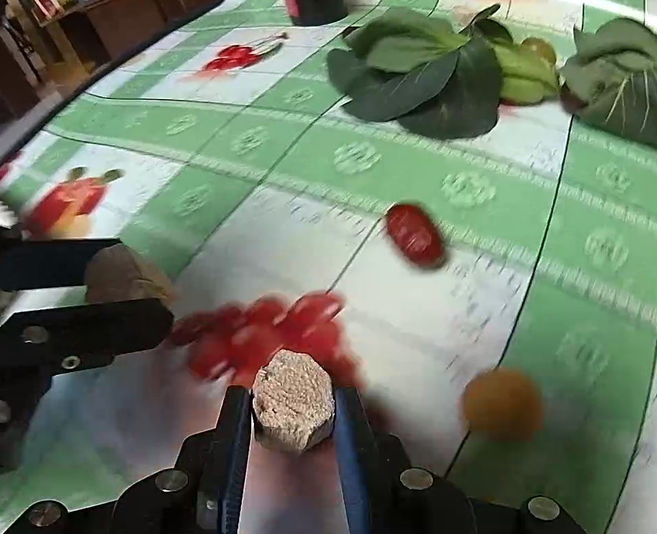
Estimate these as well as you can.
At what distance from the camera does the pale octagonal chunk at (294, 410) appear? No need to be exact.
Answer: 11 cm
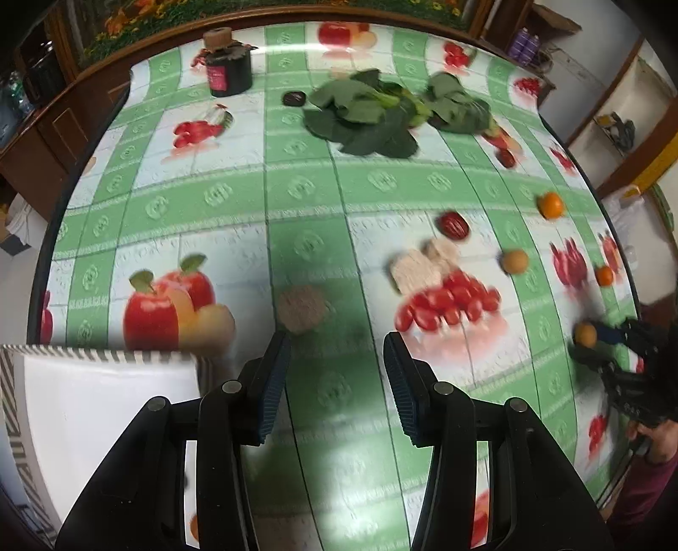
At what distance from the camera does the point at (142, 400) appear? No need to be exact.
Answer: 12 cm
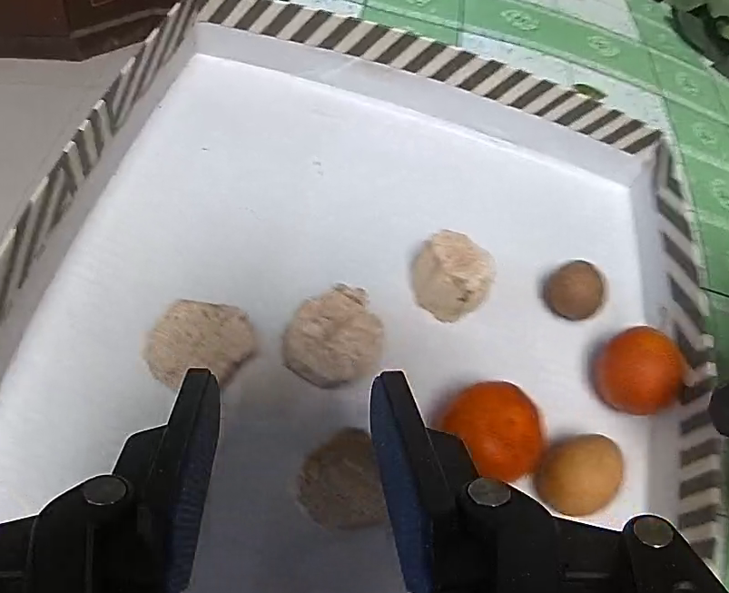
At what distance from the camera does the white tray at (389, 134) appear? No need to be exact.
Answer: 23 cm
